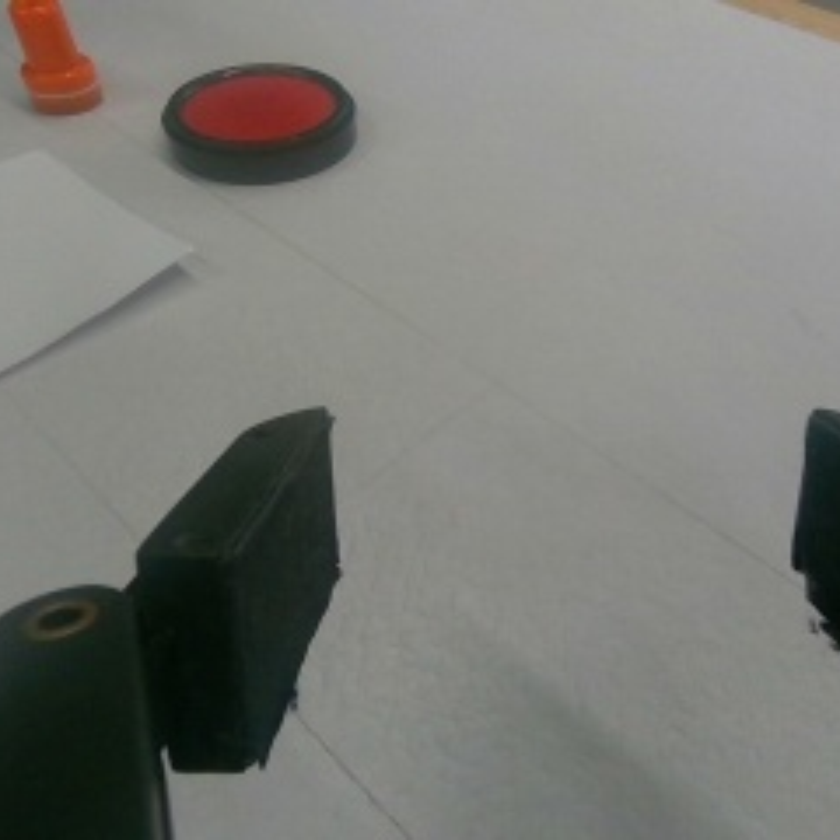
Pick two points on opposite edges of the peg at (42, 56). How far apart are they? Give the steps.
Real span ≈ 2.1 cm
Edges: (22, 61), (80, 49)
Span in pixels = √((80 − 22)² + (61 − 49)²) = 59 px
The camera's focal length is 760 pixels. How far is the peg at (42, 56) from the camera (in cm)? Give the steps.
Distance from the camera = focal length × real span / span in pixels = 760 × 2.1 / 59 = 27.1 cm
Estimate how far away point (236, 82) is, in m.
0.29
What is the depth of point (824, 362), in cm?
21.5
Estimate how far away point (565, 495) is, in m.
0.18
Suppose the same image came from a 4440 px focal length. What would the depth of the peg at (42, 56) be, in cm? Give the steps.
Distance from the camera = focal length × real span / span in pixels = 4440 × 2.1 / 59 = 158.0 cm
